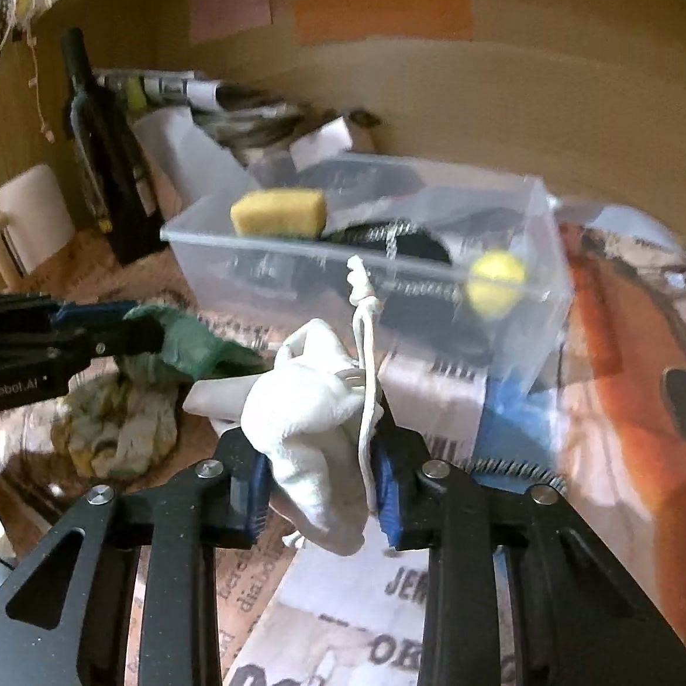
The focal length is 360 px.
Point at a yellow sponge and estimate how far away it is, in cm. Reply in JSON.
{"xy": [278, 211], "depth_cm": 23.9}
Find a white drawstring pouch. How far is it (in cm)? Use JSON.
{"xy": [311, 429], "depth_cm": 8.2}
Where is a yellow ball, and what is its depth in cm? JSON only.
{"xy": [494, 279], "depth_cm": 15.5}
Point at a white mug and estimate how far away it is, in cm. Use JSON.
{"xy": [30, 217], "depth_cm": 29.8}
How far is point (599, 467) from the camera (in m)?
0.134
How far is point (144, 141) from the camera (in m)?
0.317
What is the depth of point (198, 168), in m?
0.343
